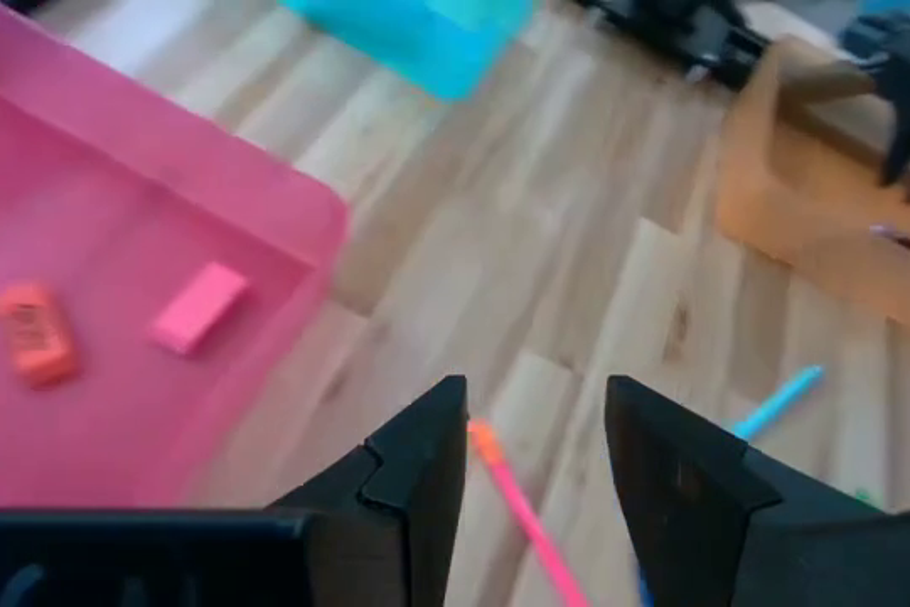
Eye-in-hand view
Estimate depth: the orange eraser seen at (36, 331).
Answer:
0.260 metres
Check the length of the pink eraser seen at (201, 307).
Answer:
0.051 metres
